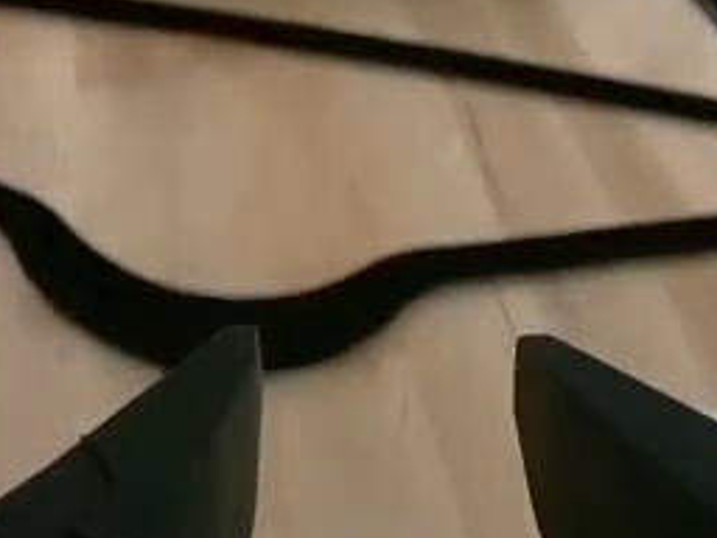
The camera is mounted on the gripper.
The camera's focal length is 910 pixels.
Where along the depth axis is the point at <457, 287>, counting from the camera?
29 cm or so.
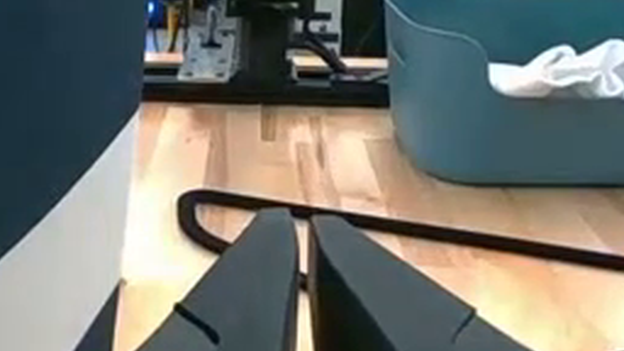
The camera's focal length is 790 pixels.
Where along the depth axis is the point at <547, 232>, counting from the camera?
45 cm or so.
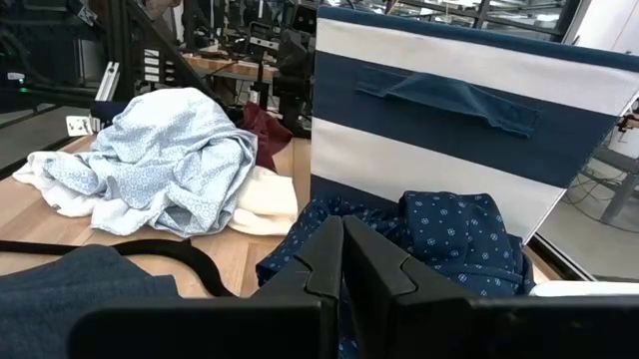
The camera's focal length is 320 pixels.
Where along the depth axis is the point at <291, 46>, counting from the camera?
55 cm or so.
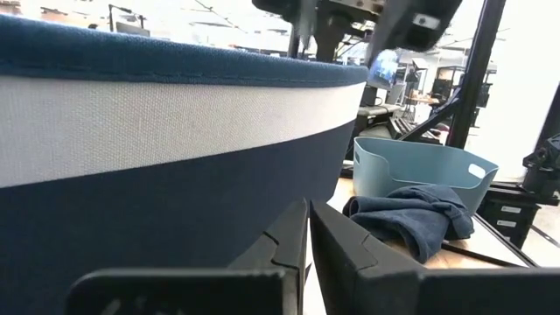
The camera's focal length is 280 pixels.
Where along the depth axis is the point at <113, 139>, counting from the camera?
9 cm or so.
